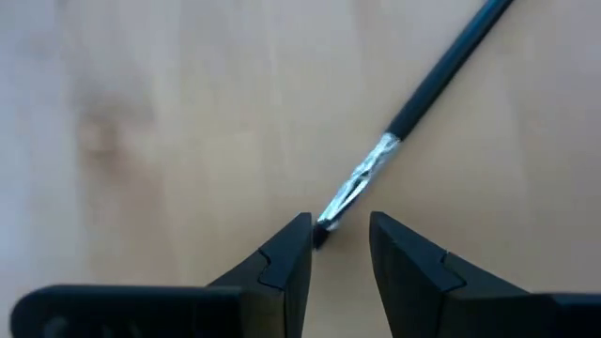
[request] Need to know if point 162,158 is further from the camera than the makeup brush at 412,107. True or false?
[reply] true
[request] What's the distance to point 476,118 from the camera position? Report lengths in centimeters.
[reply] approximately 11.3 centimeters
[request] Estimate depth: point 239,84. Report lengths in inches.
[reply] approximately 5.1 inches
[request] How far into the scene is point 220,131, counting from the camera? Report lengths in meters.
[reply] approximately 0.131 meters
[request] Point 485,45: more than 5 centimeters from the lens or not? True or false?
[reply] true
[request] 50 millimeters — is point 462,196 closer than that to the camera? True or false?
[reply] false
